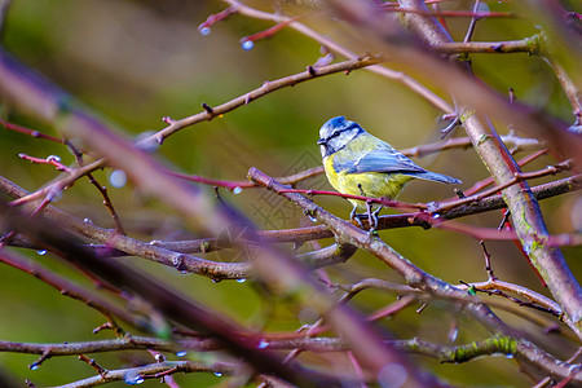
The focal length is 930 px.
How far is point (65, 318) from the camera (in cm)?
89.2
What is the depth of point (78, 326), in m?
0.887
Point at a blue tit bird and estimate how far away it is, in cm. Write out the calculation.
Position in the image: (366, 164)
Endpoints: (317, 141), (459, 183)
Span in pixels = sqrt((459 - 317)**2 + (183 - 141)**2) = 148 px
Actual span ~ 11.0 cm
Depth = focal length * actual span / span in pixels = 930 * 11.0 / 148 = 69.1 cm
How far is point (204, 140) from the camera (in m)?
0.924
